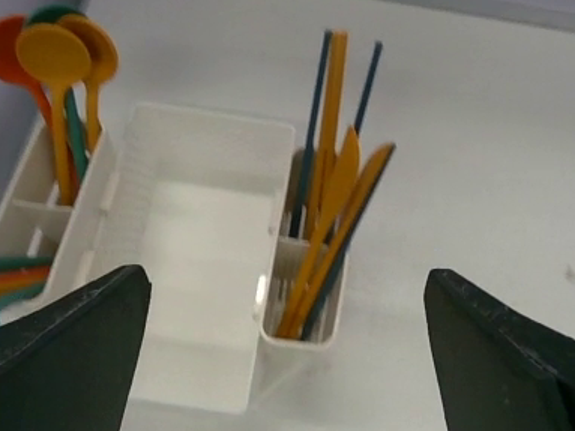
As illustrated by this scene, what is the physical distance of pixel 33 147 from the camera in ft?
1.241

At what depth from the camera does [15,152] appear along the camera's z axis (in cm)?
55.9

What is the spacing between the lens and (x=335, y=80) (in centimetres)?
33.6

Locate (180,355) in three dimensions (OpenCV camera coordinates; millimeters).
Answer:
(-82, 108, 458)

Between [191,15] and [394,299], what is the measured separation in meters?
0.338

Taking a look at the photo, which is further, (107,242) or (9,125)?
(9,125)

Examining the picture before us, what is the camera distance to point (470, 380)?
0.110 m

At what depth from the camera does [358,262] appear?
489 millimetres

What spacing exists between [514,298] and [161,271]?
291 millimetres

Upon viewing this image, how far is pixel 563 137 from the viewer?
533 mm

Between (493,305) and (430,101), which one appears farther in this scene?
(430,101)

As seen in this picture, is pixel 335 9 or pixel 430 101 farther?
pixel 335 9

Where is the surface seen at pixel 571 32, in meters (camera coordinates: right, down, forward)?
(0.288, -0.186, 0.580)

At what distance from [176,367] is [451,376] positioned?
0.361 meters

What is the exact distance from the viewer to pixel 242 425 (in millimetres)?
443

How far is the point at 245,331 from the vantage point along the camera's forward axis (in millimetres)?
466

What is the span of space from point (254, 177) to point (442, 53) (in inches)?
9.00

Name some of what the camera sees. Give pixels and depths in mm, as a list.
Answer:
- containers (209, 123): 439 mm
